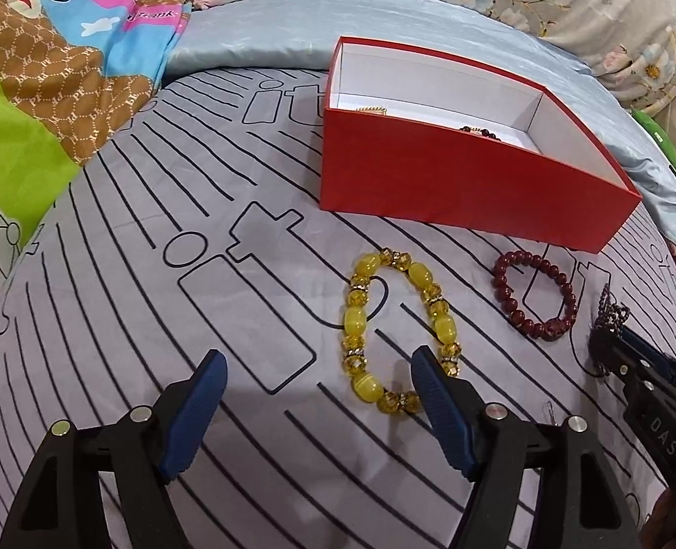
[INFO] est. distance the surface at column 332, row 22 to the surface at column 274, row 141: 13.5 inches.
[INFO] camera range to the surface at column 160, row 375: 4.5 inches.
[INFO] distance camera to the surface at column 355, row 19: 16.0 inches.
